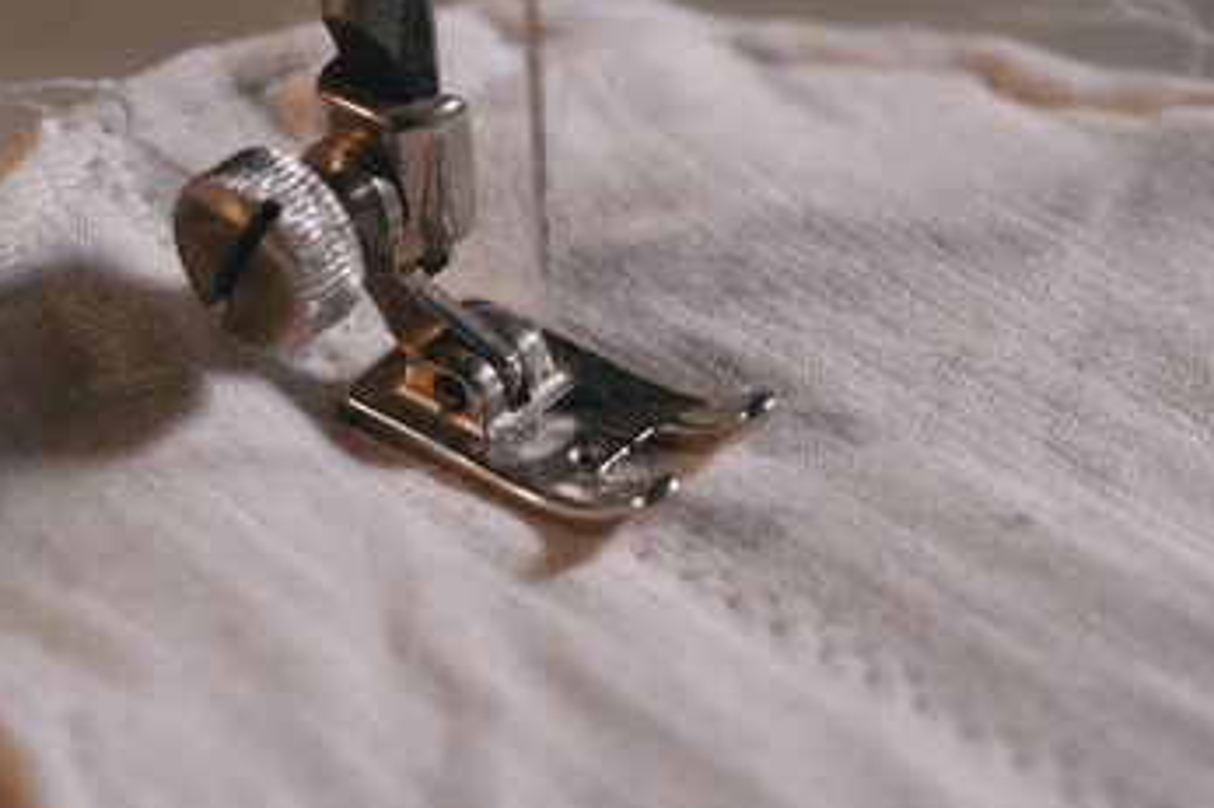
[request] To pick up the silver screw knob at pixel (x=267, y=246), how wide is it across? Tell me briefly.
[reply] That'd be about 1.4 cm.
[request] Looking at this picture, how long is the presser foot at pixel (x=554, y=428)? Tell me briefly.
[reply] 3.1 cm end to end.
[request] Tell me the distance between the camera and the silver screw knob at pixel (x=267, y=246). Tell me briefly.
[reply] Roughly 21.4 cm from the viewpoint.
